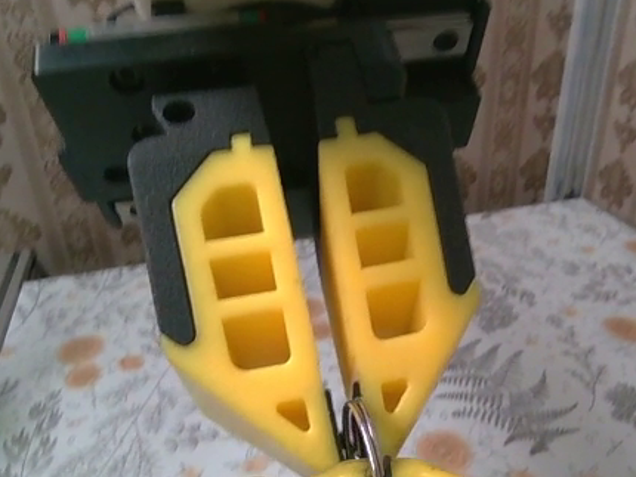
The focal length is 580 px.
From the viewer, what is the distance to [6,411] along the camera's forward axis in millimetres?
462

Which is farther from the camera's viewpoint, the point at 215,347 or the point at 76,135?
the point at 76,135

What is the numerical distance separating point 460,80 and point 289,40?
2.06 inches

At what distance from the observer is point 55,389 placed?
482 mm

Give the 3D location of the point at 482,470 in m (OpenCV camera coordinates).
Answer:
(0.113, 0.159, 0.378)

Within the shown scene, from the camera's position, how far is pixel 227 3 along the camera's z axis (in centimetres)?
13.2

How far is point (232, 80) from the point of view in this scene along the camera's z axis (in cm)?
12.3

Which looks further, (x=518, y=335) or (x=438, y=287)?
(x=518, y=335)

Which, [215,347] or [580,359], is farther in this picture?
[580,359]

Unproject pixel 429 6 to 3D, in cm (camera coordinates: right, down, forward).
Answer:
(2.6, -5.4, 13.5)

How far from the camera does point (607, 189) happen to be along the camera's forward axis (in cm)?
78.8

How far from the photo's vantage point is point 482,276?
60.4cm

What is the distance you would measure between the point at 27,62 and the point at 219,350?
624 mm

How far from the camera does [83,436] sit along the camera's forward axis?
0.432m

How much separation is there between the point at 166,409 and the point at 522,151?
0.614 meters

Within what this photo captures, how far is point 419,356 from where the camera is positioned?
103 millimetres

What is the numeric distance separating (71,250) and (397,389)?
2.261 feet

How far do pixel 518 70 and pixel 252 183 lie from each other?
74.4 centimetres

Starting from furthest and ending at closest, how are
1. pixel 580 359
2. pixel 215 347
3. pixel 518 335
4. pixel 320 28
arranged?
pixel 518 335 > pixel 580 359 > pixel 320 28 > pixel 215 347

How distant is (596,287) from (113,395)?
1.544 ft

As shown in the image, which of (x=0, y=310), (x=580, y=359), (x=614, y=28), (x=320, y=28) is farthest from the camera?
(x=614, y=28)

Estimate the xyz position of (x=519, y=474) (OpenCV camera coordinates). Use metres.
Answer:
(0.137, 0.161, 0.372)

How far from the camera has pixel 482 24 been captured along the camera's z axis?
140 millimetres
